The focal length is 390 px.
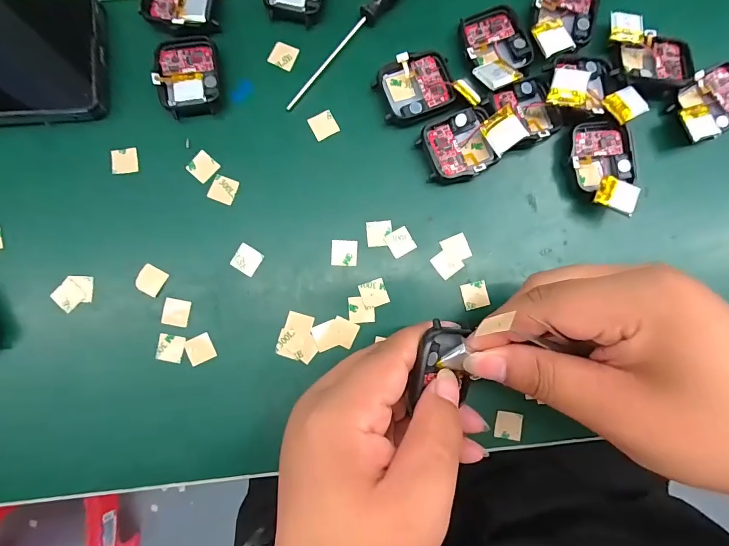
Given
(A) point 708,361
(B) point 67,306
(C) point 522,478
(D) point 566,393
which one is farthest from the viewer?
(C) point 522,478

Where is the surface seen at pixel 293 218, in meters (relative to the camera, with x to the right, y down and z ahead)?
(-0.043, -0.033, 0.233)

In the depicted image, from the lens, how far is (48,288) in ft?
0.744

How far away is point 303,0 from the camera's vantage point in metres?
0.238

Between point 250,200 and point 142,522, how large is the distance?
97.7cm

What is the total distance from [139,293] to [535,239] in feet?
0.785

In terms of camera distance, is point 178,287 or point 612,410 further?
point 178,287

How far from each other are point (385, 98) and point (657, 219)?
0.185 m

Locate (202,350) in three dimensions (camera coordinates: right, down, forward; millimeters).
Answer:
(-95, 46, 226)

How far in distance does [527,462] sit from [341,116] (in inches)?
12.62

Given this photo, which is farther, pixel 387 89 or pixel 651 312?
pixel 387 89

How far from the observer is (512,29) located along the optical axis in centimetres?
23.7

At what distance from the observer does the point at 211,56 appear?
233 mm

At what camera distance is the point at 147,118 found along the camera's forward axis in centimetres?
23.6

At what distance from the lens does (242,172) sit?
9.30 inches

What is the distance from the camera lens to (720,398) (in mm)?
134

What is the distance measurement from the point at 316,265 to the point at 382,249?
40 mm

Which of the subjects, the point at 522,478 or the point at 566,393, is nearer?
the point at 566,393

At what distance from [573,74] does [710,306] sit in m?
0.145

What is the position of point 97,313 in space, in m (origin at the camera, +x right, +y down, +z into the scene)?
(-0.157, 0.024, 0.227)

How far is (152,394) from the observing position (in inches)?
8.76

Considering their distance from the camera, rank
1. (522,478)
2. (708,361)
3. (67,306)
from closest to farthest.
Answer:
(708,361) → (67,306) → (522,478)

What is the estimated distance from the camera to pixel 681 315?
5.52 inches
